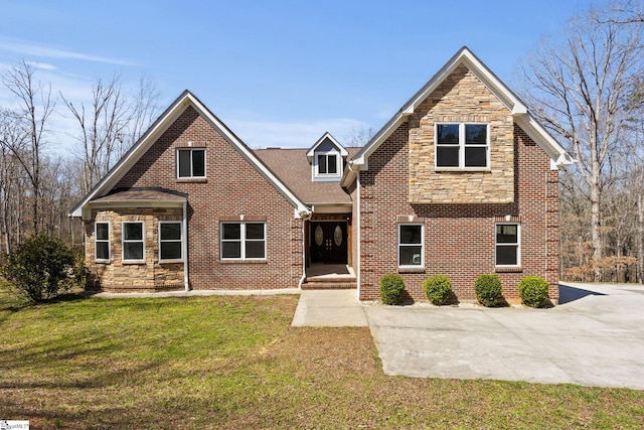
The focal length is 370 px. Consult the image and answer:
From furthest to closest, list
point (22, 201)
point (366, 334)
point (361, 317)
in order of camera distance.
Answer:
point (22, 201), point (361, 317), point (366, 334)

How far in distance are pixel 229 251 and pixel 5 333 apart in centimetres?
693

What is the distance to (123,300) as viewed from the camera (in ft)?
42.8

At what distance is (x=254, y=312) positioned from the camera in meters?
11.1

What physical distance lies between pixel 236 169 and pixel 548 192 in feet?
36.5

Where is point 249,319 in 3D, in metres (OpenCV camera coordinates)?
(-2.02, 2.89, 10.33)

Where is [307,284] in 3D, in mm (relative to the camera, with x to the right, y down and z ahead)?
(-565, 2691, 14484)

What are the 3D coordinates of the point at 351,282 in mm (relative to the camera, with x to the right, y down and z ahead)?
(1166, 2649, 14688)

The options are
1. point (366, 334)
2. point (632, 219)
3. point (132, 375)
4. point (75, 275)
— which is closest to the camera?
point (132, 375)

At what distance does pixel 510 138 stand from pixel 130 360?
12133 millimetres

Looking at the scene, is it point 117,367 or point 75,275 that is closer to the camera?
point 117,367

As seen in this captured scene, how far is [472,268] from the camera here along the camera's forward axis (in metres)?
12.4

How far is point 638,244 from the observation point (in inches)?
1096

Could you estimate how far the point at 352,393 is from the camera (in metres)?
5.86

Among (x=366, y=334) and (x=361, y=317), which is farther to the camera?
(x=361, y=317)

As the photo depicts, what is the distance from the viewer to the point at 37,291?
1299cm

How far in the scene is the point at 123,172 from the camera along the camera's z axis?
14664 millimetres

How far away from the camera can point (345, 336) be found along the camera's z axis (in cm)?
874

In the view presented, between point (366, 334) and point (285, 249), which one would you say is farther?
point (285, 249)

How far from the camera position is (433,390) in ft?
19.7

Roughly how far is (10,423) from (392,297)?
9553 mm

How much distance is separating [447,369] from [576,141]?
980 inches

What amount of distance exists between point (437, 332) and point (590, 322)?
482 cm
